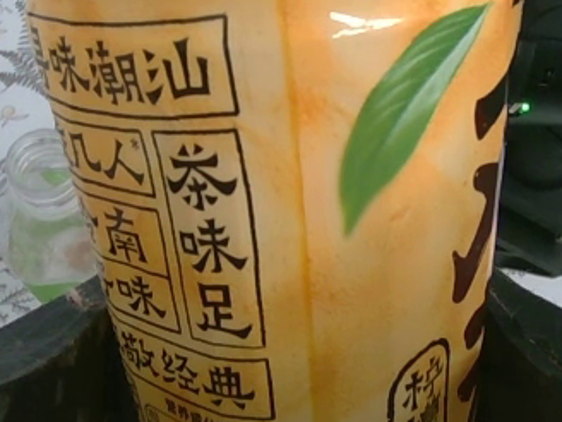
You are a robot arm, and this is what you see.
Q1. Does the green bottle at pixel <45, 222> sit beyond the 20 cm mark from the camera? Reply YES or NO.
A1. YES

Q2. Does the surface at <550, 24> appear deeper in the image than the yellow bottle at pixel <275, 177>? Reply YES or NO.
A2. YES

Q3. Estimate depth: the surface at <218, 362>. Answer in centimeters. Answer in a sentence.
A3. The z-distance from the camera to the surface at <218, 362> is 9.0 cm.

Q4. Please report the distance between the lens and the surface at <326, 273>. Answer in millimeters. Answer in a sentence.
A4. From the viewpoint of this photo, the surface at <326, 273> is 83 mm away.

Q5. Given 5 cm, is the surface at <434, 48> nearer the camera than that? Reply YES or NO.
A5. NO

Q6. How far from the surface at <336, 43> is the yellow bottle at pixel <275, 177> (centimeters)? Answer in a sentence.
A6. The estimated distance from the surface at <336, 43> to the yellow bottle at pixel <275, 177> is 1.7 cm.

